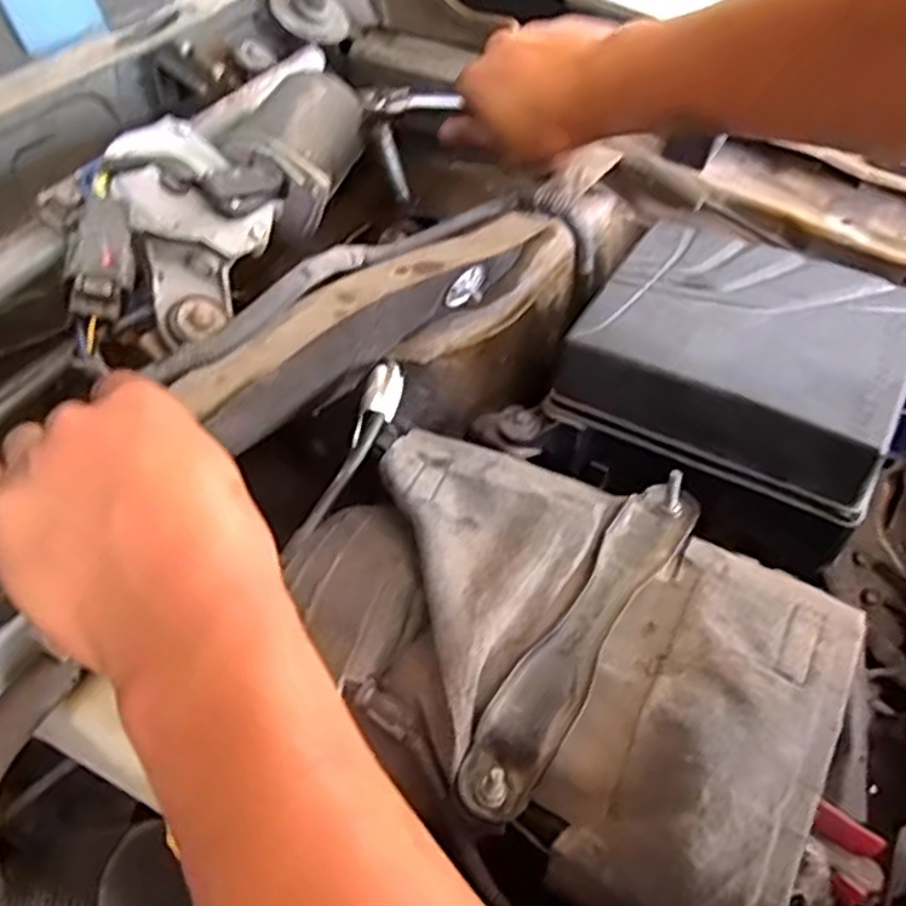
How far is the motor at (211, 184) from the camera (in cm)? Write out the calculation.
Edges: (63, 280), (364, 137)
True span ≈ 16.7 cm
Span in pixels = √((364 - 63)² + (280 - 137)²) = 333 px
Focal length ≈ 800 px
Depth = focal length · true span / span in pixels = 800 · 16.7 / 333 = 40.1 cm
